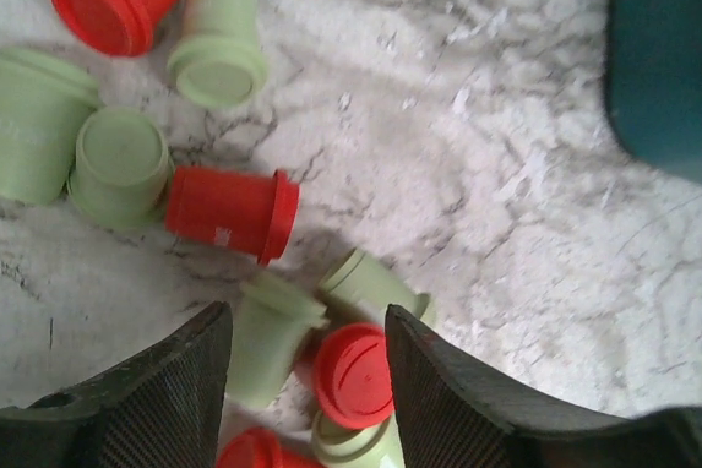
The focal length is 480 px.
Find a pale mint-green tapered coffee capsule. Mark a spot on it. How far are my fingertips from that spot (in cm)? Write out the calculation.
Where the fingertips would meet: at (293, 313), depth ≈ 15.0 cm
Pale mint-green tapered coffee capsule: at (39, 97), depth ≈ 13.7 cm
Forward = object depth - fingertip depth = 13.7 - 15.0 = -1.3 cm
Right of the fingertips ≈ -7.3 cm
Down from the fingertips ≈ -6.4 cm
Total distance = √(forward² + right² + down²) = √((-1.3)² + (-7.3)² + (-6.4)²) = 9.8 cm
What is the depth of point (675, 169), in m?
0.279
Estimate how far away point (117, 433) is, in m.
0.065
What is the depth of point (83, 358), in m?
0.169
